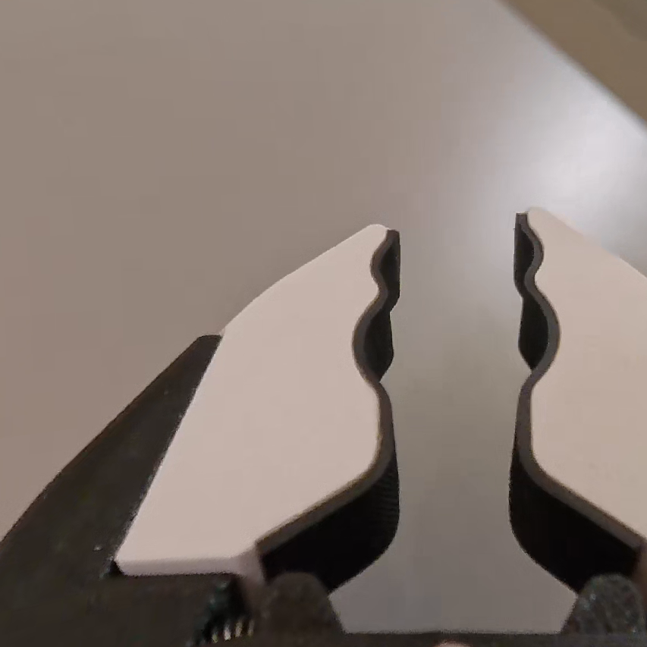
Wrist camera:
The spot at 224,609 to the spot at 474,565, how far (metres)? 0.132
Depth of the spot at 342,532 from the viewer (metres)? 0.073
From the camera, how far is the spot at 537,585 (metres)? 0.180
